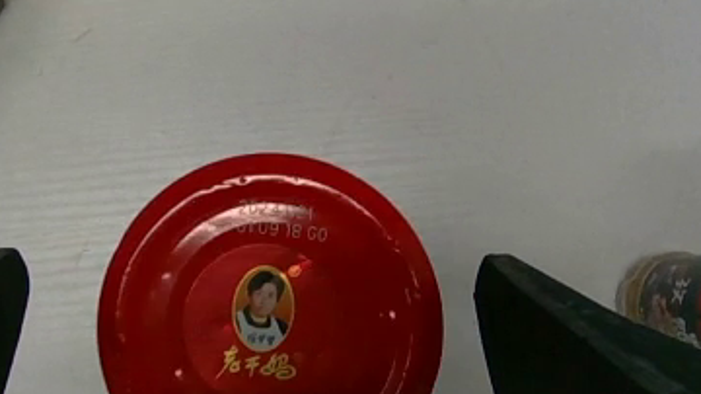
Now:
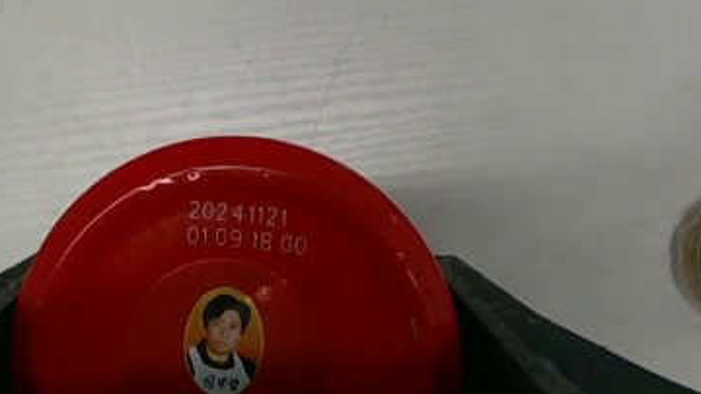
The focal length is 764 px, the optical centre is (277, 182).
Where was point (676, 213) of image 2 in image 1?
[620, 270]
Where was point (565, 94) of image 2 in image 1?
[525, 167]
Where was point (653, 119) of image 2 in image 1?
[599, 190]
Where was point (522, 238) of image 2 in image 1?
hidden
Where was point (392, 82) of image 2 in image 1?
[378, 153]
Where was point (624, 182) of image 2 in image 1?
[575, 243]
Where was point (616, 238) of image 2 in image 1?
hidden
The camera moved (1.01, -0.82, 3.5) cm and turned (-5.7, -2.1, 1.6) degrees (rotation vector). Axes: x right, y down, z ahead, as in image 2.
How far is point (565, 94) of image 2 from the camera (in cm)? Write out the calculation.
In image 1: (525, 167)
Lens distortion: small
Corrected for the turn = (525, 167) rotated by (5.7, 2.1, -1.6) degrees = (557, 82)
Parallax in y = 82 - 94 = -12 px
Pixels from centre = 82 - 182 = -100 px
Depth = (focal length * move down - pixels from centre * move ahead) / parallax = (764 * (-0.82) - (-100) * 3.5) / (-12) = (-626.48 - (-350)) / (-12) = -276.48 / (-12) = 23.0 cm
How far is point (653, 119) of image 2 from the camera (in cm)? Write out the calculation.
In image 1: (599, 190)
Lens distortion: small
Corrected for the turn = (599, 190) rotated by (5.7, 2.1, -1.6) degrees = (633, 104)
Parallax in x = 633 - 653 = -20 px
Pixels from centre = 633 - 277 = 356 px
Depth = (focal length * move right - pixels from centre * move ahead) / parallax = (764 * 1.01 - 356 * 3.5) / (-20) = (771.64 - 1246) / (-20) = -474.36 / (-20) = 23.7 cm
